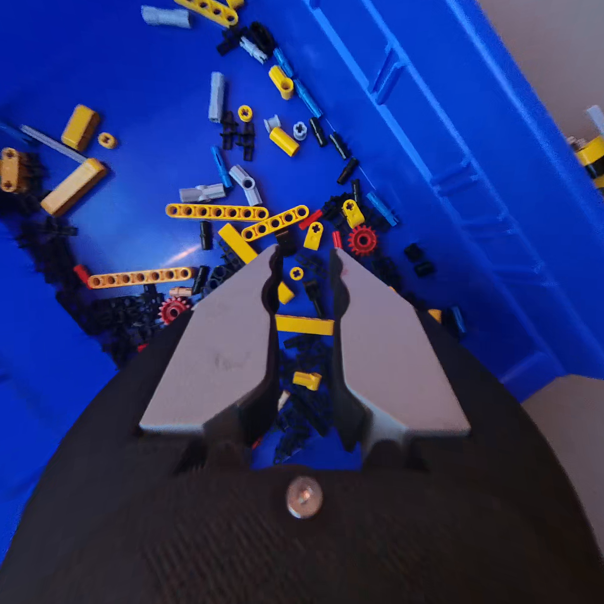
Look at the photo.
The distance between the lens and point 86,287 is 180mm.
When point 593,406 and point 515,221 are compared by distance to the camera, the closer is point 515,221.
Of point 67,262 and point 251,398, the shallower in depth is point 251,398.
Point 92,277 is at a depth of 173mm.
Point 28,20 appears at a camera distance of 144mm.
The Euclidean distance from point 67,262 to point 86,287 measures 16mm.
